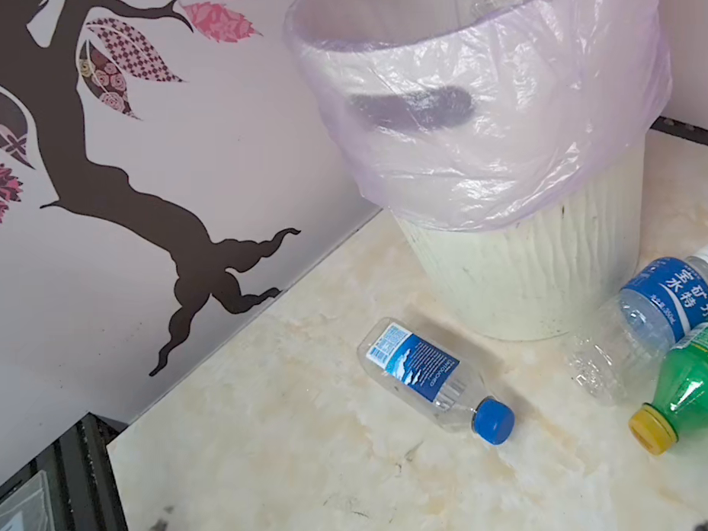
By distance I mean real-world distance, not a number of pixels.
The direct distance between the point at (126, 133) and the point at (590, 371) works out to 51.6 cm.
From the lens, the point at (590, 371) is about 40.7 cm away.
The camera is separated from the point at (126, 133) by 58.7 cm.
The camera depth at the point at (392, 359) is 46.4 cm.
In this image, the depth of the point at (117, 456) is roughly 61.9 cm.
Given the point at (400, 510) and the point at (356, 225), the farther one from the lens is the point at (356, 225).
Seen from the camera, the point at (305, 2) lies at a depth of 40.6 cm.
